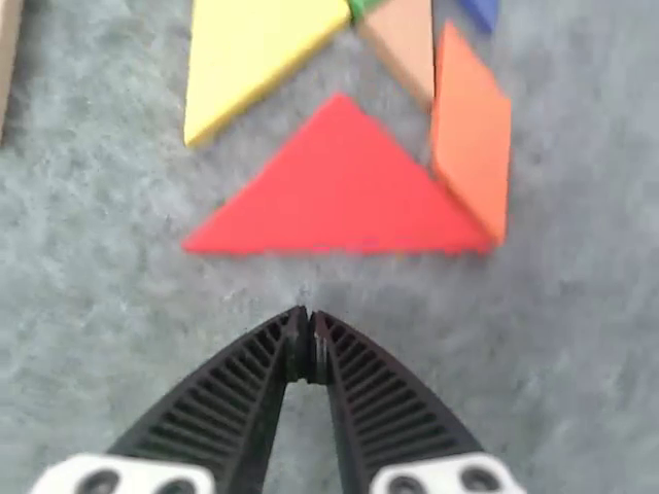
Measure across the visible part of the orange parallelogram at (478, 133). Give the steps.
Real span ≈ 2.6 cm
Edge pixels: (430, 132), (510, 134)
Apparent span = √((510 - 430)² + (134 - 132)²) = 80 px
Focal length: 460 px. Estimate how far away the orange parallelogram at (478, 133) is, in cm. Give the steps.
Depth = focal length · real span / apparent span = 460 · 2.6 / 80 = 14.9 cm
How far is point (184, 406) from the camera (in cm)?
8.9
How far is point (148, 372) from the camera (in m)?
0.132
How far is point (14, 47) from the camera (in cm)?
13.9
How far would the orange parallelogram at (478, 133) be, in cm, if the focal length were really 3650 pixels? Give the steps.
Depth = focal length · real span / apparent span = 3650 · 2.6 / 80 = 118.6 cm
